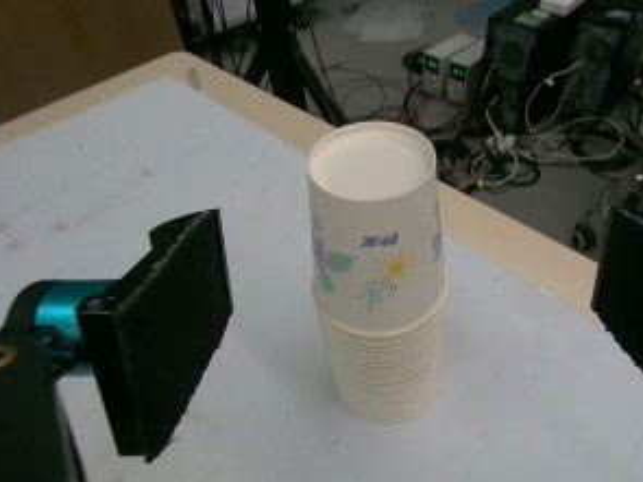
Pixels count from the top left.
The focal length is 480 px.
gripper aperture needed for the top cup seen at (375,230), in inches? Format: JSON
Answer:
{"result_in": 2.2}
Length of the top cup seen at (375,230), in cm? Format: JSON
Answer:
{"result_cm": 9.6}
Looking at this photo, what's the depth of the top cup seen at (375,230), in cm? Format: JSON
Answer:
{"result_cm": 18.8}
